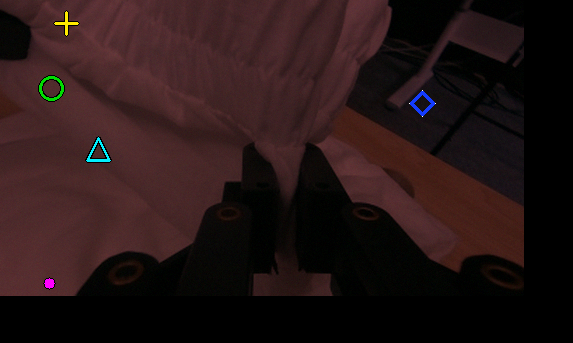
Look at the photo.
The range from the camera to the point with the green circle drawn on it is 12.8cm.
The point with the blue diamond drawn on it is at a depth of 158.1cm.
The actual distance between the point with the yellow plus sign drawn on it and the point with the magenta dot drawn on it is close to 19.3cm.
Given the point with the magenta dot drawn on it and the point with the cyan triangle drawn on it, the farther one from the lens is the point with the magenta dot drawn on it.
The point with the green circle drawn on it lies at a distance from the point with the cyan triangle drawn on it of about 3.3cm.
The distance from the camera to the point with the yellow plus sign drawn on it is 11.9cm.
